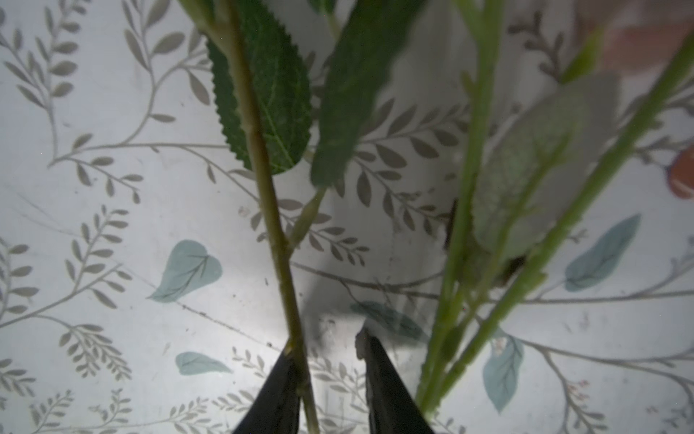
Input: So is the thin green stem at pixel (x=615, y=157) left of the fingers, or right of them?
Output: Right
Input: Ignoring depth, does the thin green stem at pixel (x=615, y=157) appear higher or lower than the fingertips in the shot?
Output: Higher
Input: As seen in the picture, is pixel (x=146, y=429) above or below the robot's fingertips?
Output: Below
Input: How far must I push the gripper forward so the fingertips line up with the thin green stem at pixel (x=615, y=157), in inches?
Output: 0.4 in
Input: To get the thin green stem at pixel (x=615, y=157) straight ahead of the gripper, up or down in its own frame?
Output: Up
